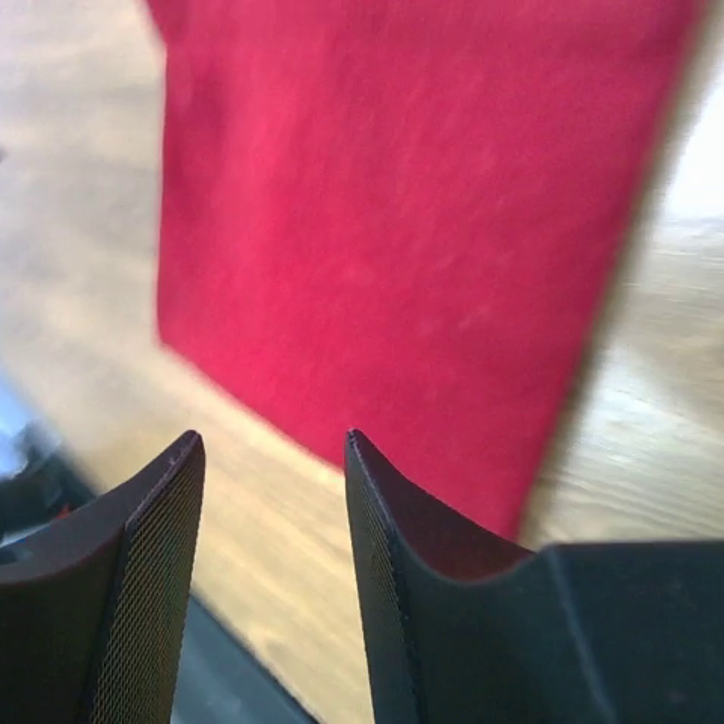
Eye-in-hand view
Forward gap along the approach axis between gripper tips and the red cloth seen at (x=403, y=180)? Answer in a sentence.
Only counting the approach direction, the red cloth seen at (x=403, y=180) is forward of the fingertip plane by 11.6 centimetres.
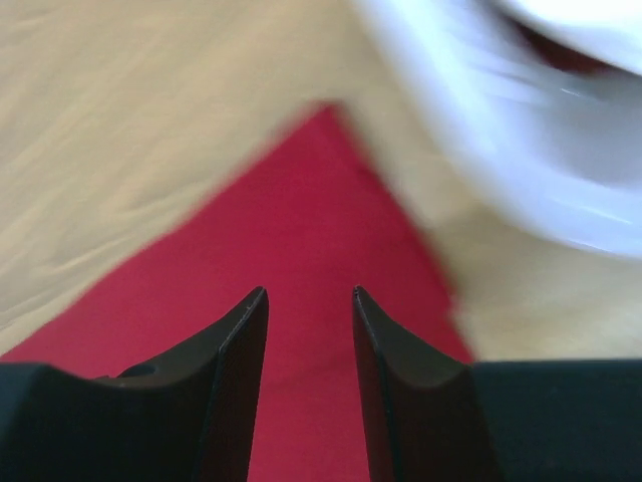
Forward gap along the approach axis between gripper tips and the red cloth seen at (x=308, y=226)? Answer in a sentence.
Only counting the approach direction, the red cloth seen at (x=308, y=226) is forward of the fingertip plane by 7.1 centimetres.
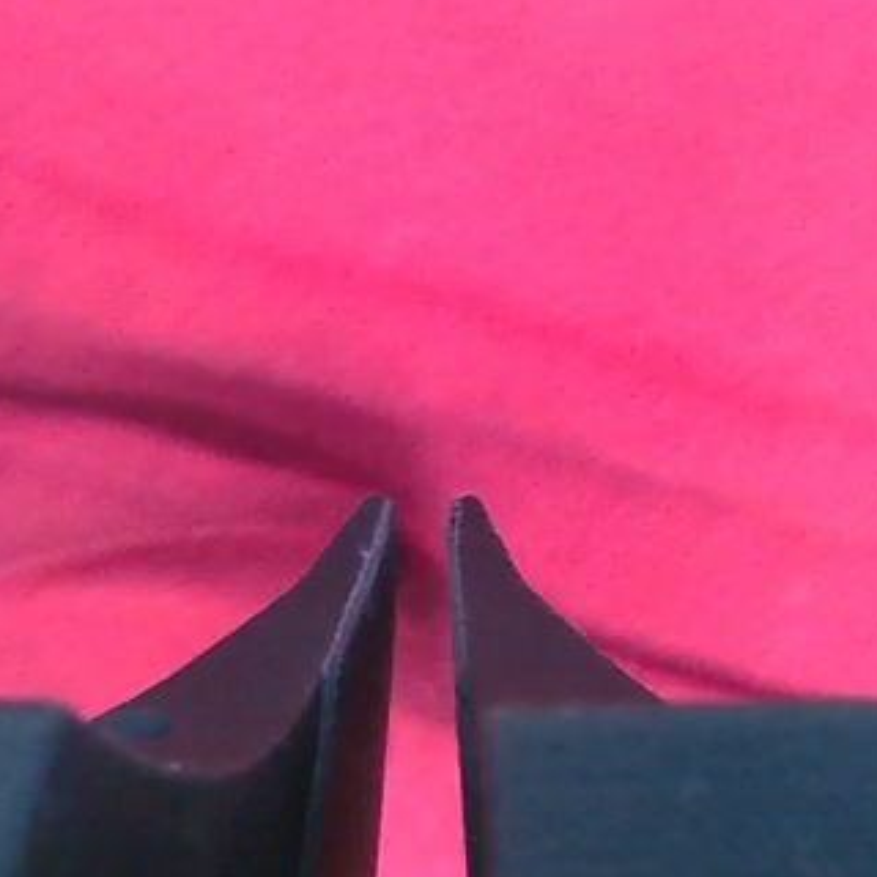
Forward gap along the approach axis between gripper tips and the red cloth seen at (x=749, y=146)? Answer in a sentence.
Only counting the approach direction, the red cloth seen at (x=749, y=146) is forward of the fingertip plane by 4.2 centimetres.
